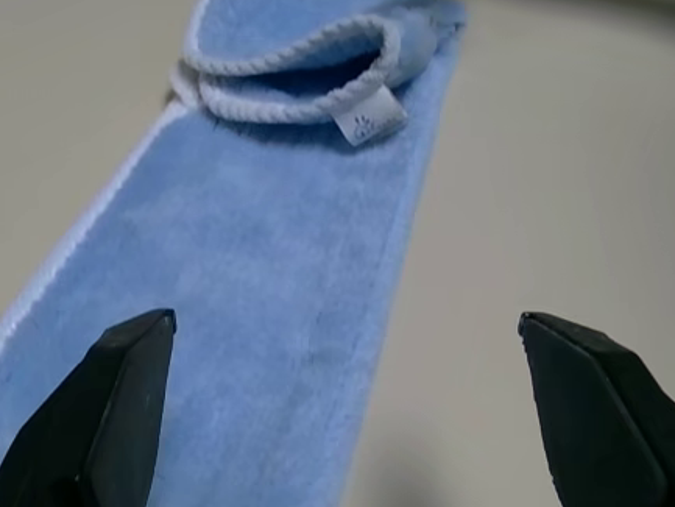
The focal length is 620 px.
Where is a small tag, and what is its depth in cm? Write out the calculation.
Pixel: (378, 116)
Endpoints: (344, 134), (398, 102)
Size in the image = √((398 - 344)² + (134 - 102)²) = 63 px
True size ≈ 2.7 cm
Depth = focal length × true size / size in the image = 620 × 2.7 / 63 = 26.6 cm
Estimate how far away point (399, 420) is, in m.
0.19
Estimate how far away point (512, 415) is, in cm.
19.3
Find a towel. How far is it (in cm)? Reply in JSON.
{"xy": [256, 212], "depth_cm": 24.2}
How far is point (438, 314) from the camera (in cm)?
21.8
